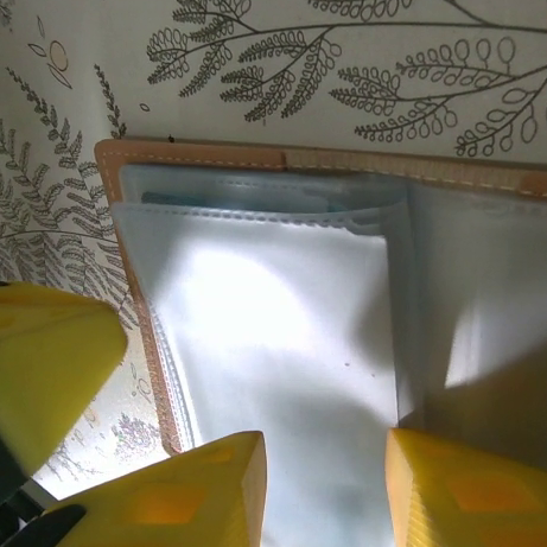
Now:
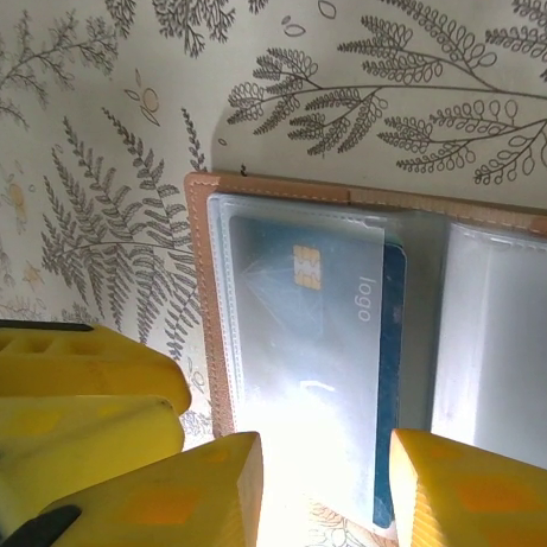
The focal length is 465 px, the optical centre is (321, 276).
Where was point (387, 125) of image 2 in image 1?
[341, 78]
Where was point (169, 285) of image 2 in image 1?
[102, 281]
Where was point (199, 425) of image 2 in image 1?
[150, 436]
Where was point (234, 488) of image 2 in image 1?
on the gripper
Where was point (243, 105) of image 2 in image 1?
[165, 58]
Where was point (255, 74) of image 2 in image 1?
[176, 16]
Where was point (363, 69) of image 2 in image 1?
[308, 2]
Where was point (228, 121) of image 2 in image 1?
[149, 80]
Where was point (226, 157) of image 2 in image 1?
[150, 126]
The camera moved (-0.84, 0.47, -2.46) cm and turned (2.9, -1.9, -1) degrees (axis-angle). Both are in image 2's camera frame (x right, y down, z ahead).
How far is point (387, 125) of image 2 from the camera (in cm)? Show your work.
Match in image 1: (341, 78)
Lens distortion: small
Corrected for the turn = (341, 78) rotated by (-2.9, 1.9, 1) degrees = (359, 105)
Parallax in x = 359 - 387 = -28 px
Pixels from centre = 359 - 321 = 38 px
Depth = (focal length × move right - pixels from centre × move ahead) / parallax = (465 × (-0.84) - 38 × (-2.46)) / (-28) = (-390.6 - (-93.48)) / (-28) = -297.12 / (-28) = 10.6 cm
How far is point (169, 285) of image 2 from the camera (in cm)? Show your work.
Match in image 1: (102, 281)
Lens distortion: small
Corrected for the turn = (102, 281) rotated by (-2.9, 1.9, 1) degrees = (120, 301)
Parallax in x = 120 - 169 = -49 px
Pixels from centre = 120 - 321 = -201 px
Depth = (focal length × move right - pixels from centre × move ahead) / parallax = (465 × (-0.84) - (-201) × (-2.46)) / (-49) = (-390.6 - 494.46) / (-49) = -885.06 / (-49) = 18.1 cm
